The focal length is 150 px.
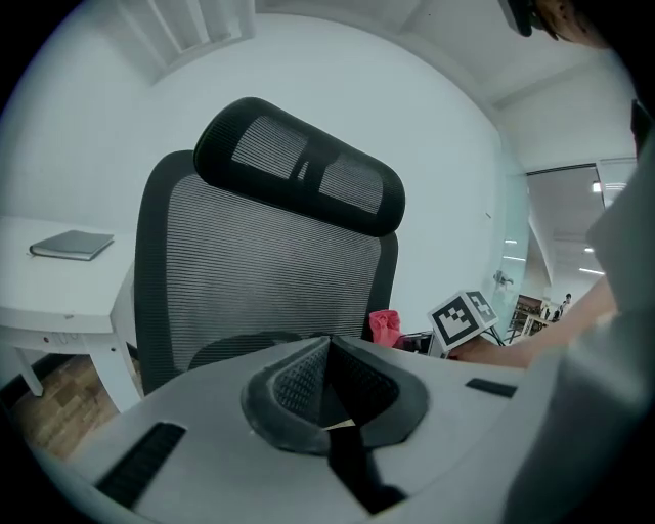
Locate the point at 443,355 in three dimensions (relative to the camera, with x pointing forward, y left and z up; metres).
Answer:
(0.167, -0.162, -0.133)

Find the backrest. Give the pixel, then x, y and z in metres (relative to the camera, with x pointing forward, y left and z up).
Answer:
[256, 275], at (0.220, 0.109, -0.022)

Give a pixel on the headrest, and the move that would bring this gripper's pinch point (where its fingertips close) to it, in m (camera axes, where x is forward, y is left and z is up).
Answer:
(298, 173), offset (0.116, 0.056, 0.195)

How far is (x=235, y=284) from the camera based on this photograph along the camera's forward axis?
20.4cm

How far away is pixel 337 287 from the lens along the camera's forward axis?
293 millimetres

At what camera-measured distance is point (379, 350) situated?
0.280 ft

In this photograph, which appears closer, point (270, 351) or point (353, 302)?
point (270, 351)

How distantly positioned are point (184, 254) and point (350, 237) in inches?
11.34

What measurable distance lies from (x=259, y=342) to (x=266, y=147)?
0.29 m

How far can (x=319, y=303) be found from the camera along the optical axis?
270 mm

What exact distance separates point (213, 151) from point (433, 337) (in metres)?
0.39

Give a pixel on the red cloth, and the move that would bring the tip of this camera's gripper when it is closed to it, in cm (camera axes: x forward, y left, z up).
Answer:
[385, 325], offset (16.8, -10.3, -7.3)

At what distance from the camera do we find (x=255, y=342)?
8.15 inches

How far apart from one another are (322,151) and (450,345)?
1.189 feet

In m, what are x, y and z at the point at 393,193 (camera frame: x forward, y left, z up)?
(0.271, -0.126, 0.130)

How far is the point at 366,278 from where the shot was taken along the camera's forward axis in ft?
1.10

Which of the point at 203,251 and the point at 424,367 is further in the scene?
the point at 203,251

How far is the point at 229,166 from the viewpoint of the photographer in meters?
0.17

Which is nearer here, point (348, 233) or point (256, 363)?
point (256, 363)

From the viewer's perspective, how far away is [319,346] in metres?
0.09
